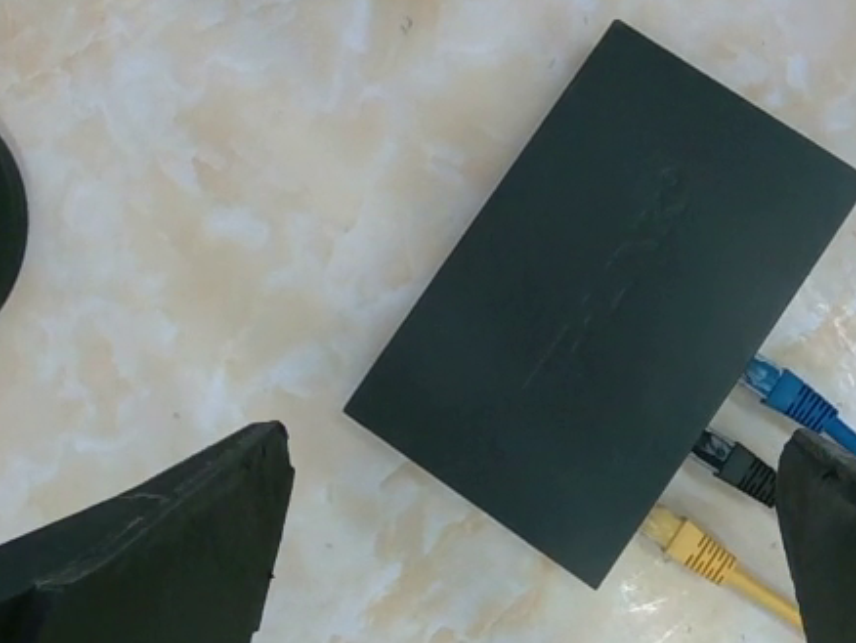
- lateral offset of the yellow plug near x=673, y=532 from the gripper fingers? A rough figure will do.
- 5 cm right to line up with the yellow plug near x=673, y=532.
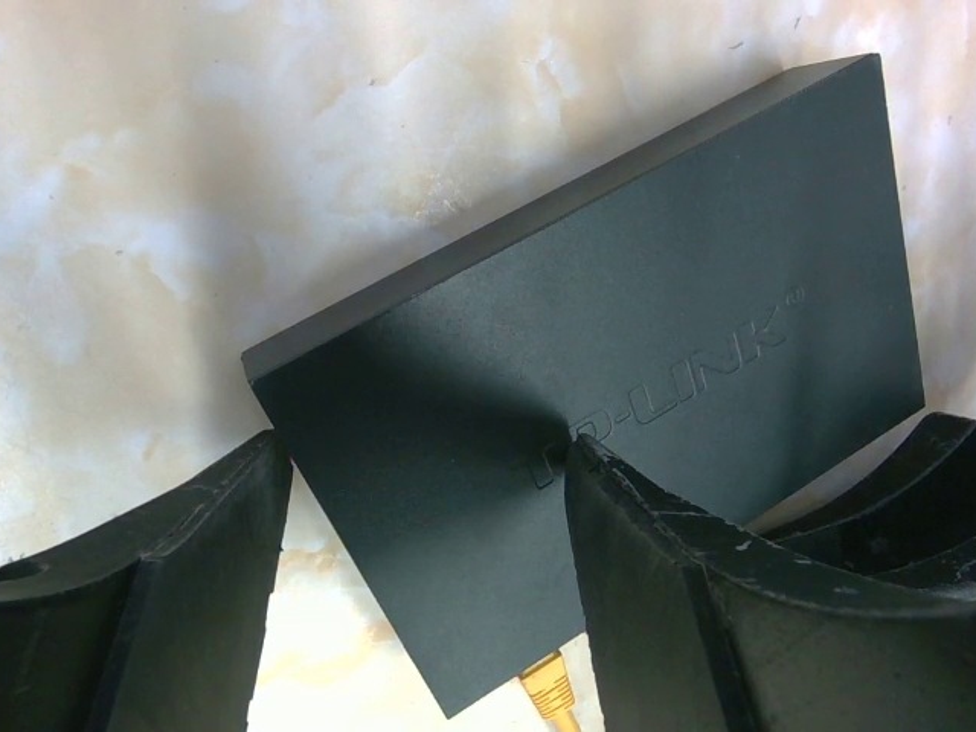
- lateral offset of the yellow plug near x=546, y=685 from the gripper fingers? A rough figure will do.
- 3 cm right to line up with the yellow plug near x=546, y=685.
